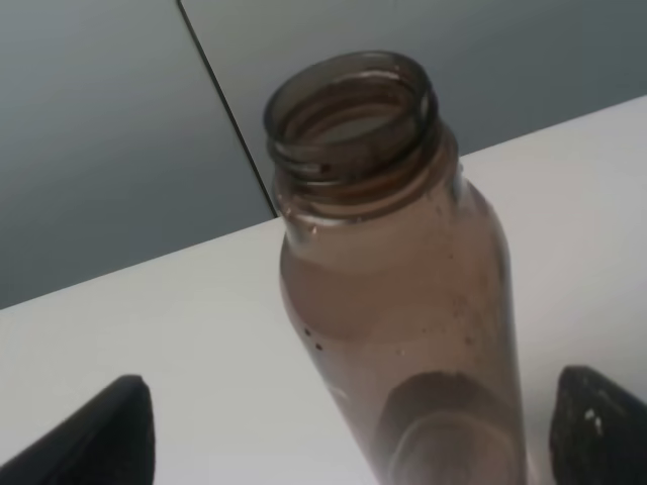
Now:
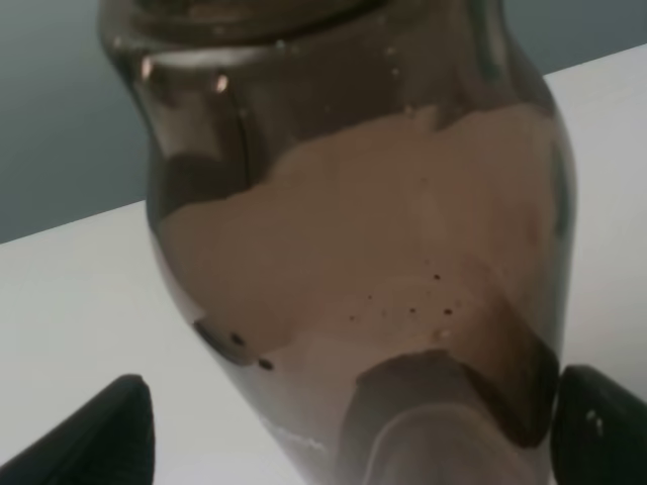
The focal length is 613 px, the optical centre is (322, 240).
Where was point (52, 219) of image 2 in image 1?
[123, 258]
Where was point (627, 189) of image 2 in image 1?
[584, 232]
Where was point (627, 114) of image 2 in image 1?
[589, 172]
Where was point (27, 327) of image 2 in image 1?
[128, 343]
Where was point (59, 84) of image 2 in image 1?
[135, 148]
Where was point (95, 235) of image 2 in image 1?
[174, 272]
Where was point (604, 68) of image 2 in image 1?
[573, 134]
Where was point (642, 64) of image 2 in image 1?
[604, 130]
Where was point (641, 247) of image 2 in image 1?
[592, 276]
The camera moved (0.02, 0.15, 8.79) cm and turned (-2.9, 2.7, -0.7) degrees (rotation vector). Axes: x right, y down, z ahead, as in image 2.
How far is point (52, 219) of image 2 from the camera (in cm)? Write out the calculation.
In image 1: (123, 258)
Lens distortion: small
Corrected for the turn = (123, 258) rotated by (2.9, -2.7, 0.7) degrees = (91, 224)
Disparity in x = 91 − 52 = 39 px
Pixels from centre = 91 − 322 = -231 px
Depth = (focal length × move right − pixels from centre × move ahead) ÷ disparity = (613 × 0.02 − (-231) × 8.79) ÷ 39 = (12.26 − (-2030.49)) ÷ 39 = 2042.75 ÷ 39 = 52.4 cm
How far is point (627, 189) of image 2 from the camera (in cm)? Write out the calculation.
In image 1: (584, 232)
Lens distortion: small
Corrected for the turn = (584, 232) rotated by (2.9, -2.7, 0.7) degrees = (551, 204)
Disparity in x = 551 − 627 = -76 px
Pixels from centre = 551 − 322 = 229 px
Depth = (focal length × move right − pixels from centre × move ahead) ÷ disparity = (613 × 0.02 − 229 × 8.79) ÷ (-76) = (12.26 − 2012.91) ÷ (-76) = -2000.65 ÷ (-76) = 26.3 cm
